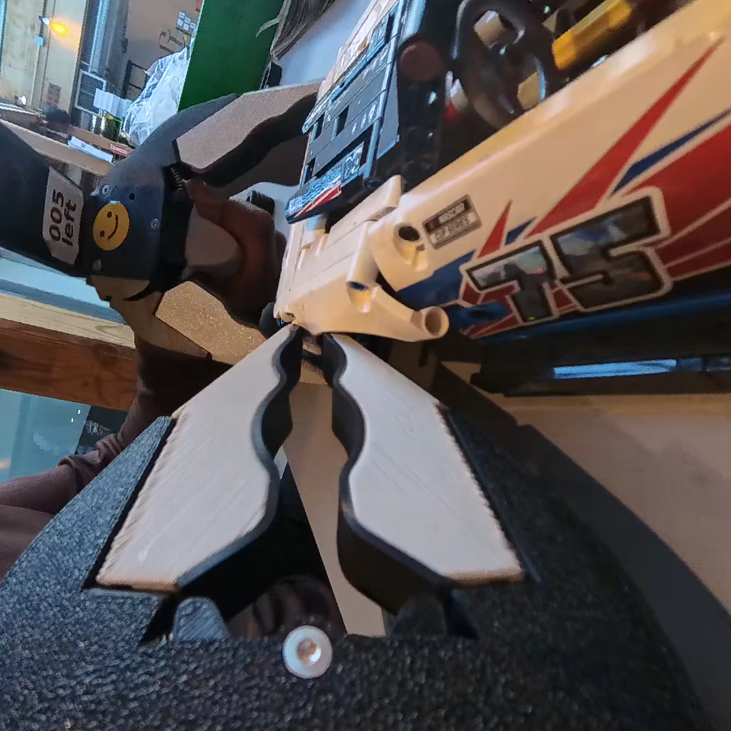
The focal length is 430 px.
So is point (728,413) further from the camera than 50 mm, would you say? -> yes
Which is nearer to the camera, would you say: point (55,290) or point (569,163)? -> point (569,163)
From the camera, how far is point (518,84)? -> ~88 mm
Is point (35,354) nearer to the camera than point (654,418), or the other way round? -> point (654,418)
